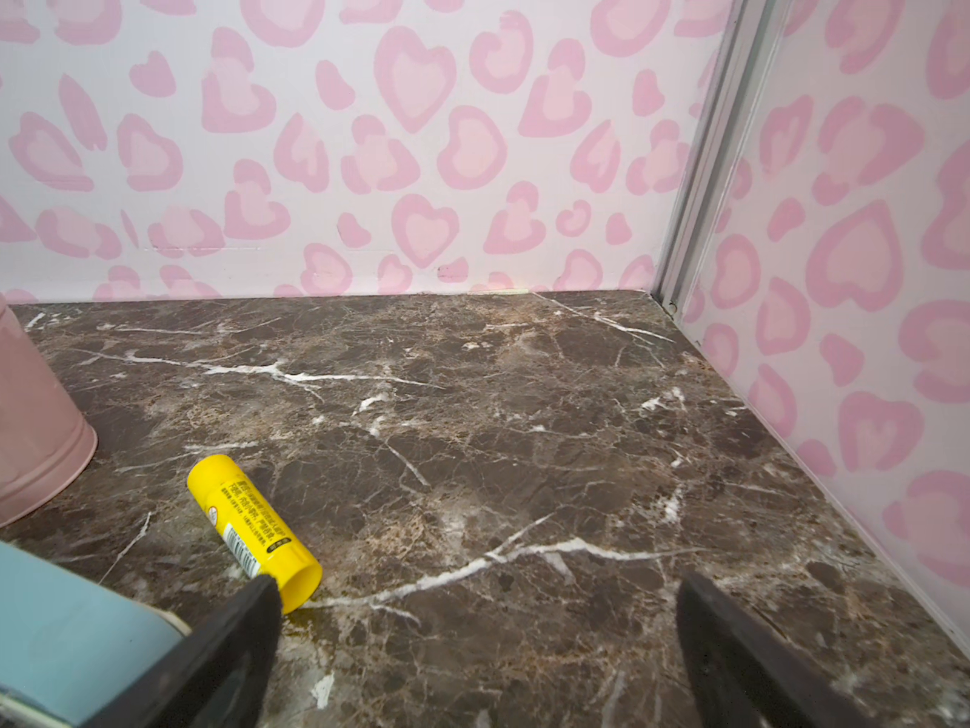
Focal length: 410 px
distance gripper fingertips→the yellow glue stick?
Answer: 0.16 m
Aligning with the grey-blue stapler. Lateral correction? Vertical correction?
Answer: 0.16 m to the left and 0.05 m down
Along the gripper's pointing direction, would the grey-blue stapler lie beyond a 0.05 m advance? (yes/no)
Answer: no
